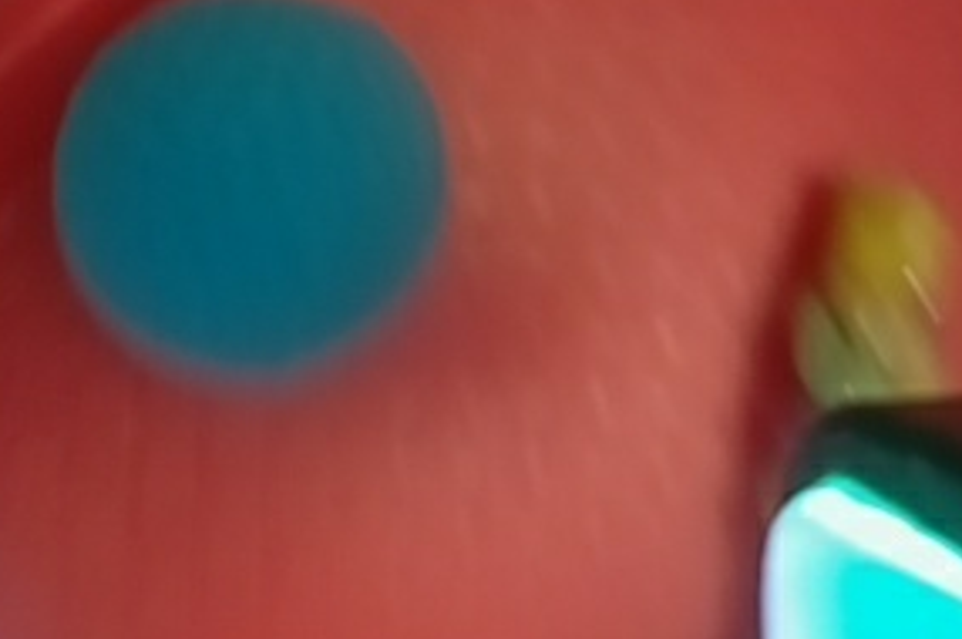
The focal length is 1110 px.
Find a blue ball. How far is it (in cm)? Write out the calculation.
Pixel: (250, 183)
Edges: (55, 184), (445, 184)
Size in the image = 445 − 55 = 390 px
Physical size ≈ 3.8 cm
Depth = focal length × physical size / size in the image = 1110 × 3.8 / 390 = 10.8 cm
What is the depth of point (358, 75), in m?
0.109
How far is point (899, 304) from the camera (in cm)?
13.2
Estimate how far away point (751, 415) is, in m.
0.138
